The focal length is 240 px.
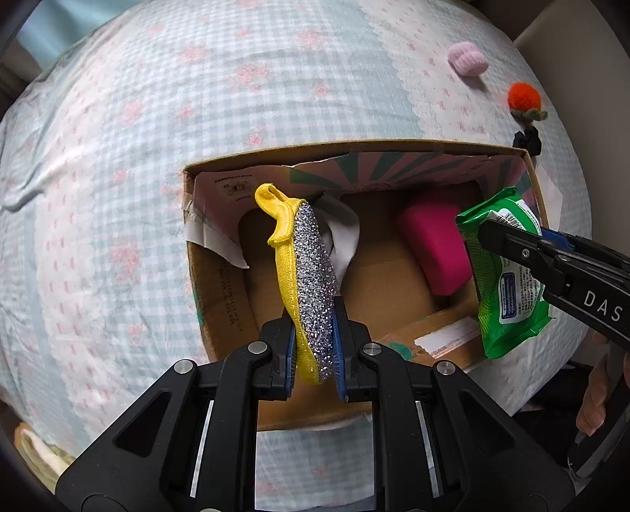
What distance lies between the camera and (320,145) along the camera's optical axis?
13.9cm

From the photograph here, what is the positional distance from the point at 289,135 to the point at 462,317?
0.258 m

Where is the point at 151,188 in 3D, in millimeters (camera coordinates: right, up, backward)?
(-180, 58, -219)

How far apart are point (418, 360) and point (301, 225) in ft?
0.468

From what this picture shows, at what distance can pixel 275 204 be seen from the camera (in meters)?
0.113

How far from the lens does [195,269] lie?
0.125 meters

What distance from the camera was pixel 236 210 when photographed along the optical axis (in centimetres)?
19.7

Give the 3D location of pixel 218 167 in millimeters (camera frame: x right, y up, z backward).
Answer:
(-60, 45, -137)

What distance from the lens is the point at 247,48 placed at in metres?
0.244

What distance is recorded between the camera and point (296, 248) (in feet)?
0.325

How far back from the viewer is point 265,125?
239 millimetres

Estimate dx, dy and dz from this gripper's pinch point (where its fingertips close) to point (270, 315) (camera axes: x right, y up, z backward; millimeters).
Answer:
(-41, -34, -86)

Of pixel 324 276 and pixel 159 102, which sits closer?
pixel 324 276

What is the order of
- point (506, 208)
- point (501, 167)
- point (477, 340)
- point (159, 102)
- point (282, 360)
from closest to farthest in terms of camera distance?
point (282, 360) → point (506, 208) → point (477, 340) → point (501, 167) → point (159, 102)

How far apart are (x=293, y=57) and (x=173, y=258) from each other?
285 millimetres

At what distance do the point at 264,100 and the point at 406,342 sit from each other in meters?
0.291

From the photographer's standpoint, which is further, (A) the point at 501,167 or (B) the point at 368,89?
(B) the point at 368,89

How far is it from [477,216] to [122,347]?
36.3 cm

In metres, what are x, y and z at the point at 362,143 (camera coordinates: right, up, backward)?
(0.030, 0.062, -0.143)

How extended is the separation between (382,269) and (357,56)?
0.285 metres

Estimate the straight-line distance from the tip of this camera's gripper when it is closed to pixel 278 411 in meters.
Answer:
0.084

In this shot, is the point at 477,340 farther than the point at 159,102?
No

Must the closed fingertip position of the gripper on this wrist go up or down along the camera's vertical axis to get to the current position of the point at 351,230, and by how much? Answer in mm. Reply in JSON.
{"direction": "up", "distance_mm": 44}

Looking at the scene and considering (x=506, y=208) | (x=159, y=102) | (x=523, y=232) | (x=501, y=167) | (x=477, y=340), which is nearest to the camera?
(x=523, y=232)

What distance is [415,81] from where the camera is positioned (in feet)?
0.883

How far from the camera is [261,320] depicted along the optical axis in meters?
0.214

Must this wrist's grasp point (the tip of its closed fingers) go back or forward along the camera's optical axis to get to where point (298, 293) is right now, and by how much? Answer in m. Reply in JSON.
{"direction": "back", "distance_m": 0.038}
